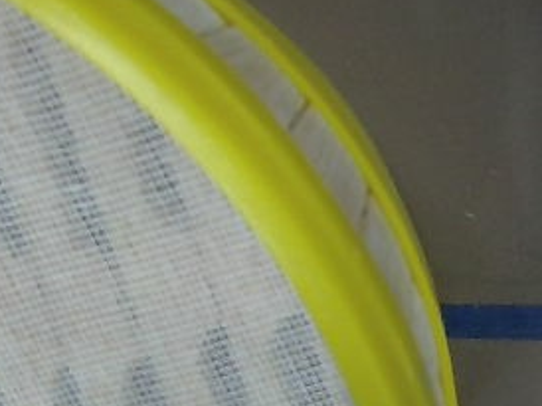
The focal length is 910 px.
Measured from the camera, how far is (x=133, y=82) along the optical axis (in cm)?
10.3

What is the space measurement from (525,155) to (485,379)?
0.209ft

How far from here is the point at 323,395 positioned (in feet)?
0.463

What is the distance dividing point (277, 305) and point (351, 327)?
0.110ft

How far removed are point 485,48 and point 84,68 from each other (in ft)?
0.400

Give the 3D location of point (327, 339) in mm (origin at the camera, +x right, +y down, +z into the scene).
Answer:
(7, 17, 111)

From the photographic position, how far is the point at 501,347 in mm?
245

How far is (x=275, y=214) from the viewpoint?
10.5 centimetres

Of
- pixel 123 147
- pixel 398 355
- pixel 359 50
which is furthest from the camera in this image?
pixel 359 50

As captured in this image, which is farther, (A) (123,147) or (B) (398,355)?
(A) (123,147)

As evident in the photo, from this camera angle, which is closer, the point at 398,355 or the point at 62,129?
the point at 398,355

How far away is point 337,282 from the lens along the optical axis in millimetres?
106

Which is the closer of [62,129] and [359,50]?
[62,129]

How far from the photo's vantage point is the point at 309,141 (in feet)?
0.375

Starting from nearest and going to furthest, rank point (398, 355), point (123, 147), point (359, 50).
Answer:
point (398, 355) → point (123, 147) → point (359, 50)

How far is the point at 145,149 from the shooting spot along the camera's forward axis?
13.8 centimetres

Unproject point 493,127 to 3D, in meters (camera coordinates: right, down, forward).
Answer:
(0.057, -0.019, 0.230)

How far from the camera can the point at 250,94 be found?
0.354 feet

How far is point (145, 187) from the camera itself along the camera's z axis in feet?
0.461

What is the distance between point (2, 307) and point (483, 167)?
0.129 metres

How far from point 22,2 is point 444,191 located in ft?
0.505

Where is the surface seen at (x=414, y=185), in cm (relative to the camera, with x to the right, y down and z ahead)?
(3.7, -0.5, 23.6)

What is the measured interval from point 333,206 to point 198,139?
0.059 feet
